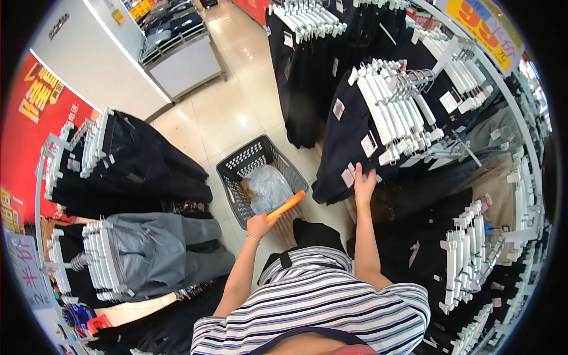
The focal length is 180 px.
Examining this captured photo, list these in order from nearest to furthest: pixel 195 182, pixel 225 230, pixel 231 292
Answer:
1. pixel 231 292
2. pixel 195 182
3. pixel 225 230

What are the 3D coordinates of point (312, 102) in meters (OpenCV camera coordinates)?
(0.186, -0.431, 0.966)

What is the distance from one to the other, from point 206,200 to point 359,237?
132.5 centimetres

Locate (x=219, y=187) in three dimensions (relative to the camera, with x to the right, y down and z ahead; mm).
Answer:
(-545, 86, 1579)

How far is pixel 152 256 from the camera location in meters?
0.551

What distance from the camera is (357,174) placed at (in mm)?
486

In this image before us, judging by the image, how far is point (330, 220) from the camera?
1.421 metres

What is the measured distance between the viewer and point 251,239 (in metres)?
0.566

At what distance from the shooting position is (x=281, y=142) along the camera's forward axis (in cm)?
166.7

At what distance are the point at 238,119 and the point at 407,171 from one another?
189.2 centimetres

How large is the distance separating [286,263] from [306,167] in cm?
119.2

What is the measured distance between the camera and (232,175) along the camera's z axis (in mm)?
1275

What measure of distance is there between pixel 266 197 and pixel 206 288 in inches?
32.26

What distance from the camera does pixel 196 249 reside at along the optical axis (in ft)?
3.783

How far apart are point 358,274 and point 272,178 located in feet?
3.586

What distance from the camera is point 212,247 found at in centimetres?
136.9

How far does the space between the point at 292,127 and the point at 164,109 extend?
180.7cm

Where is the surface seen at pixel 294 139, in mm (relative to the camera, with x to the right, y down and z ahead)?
(126, -329, 1548)

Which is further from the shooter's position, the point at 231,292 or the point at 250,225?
the point at 250,225

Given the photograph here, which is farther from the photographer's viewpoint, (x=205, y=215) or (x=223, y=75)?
(x=223, y=75)

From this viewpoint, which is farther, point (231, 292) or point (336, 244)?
point (336, 244)

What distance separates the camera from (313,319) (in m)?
0.194

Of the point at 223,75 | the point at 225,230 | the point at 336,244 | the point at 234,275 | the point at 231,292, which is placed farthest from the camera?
the point at 223,75
